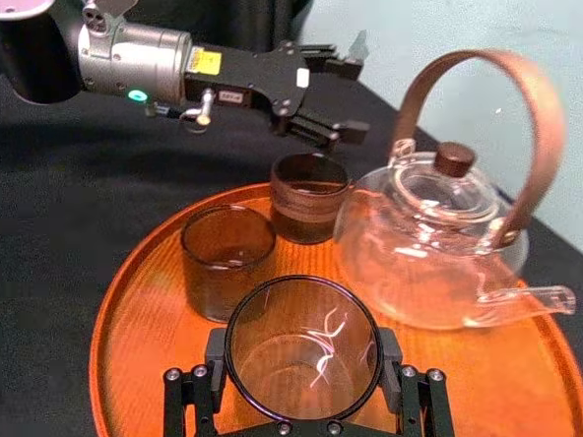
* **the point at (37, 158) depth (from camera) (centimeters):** 43.1
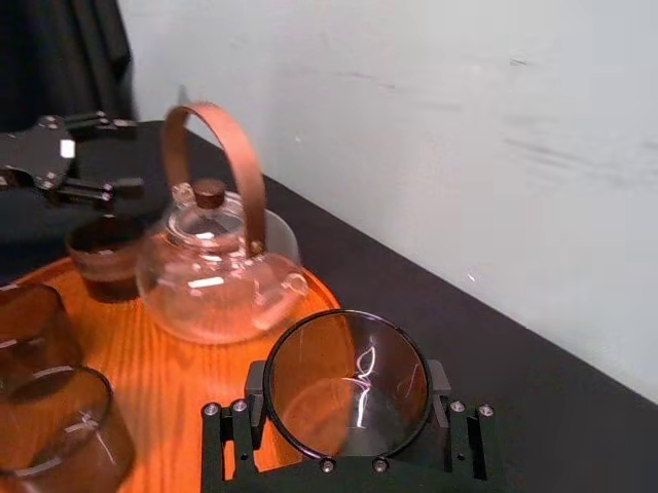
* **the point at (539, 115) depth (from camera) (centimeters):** 31.7
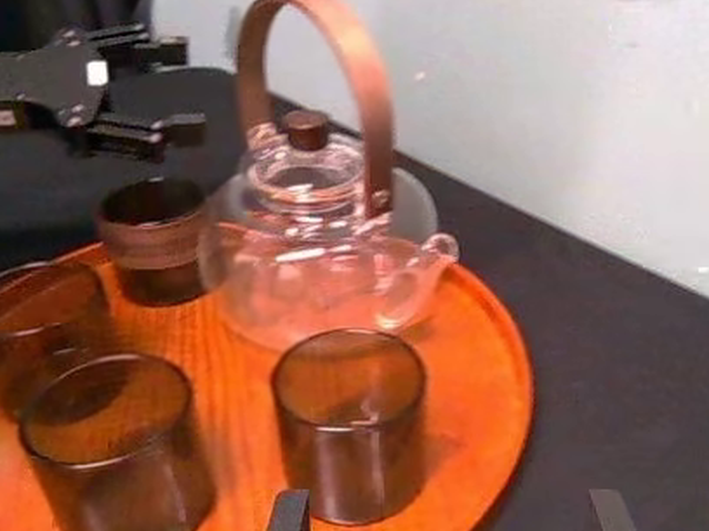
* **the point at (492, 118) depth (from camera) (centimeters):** 55.5
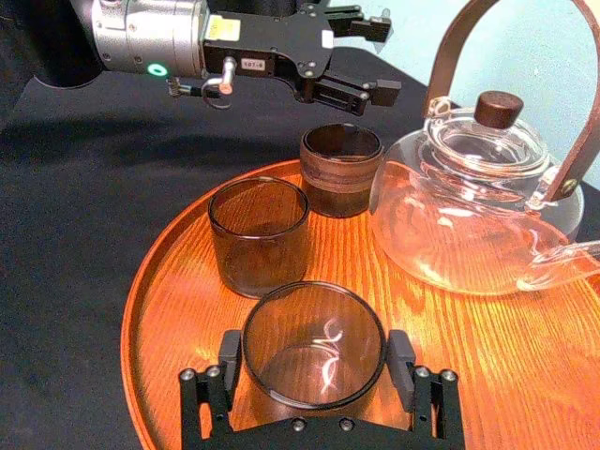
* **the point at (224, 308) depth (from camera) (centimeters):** 24.9
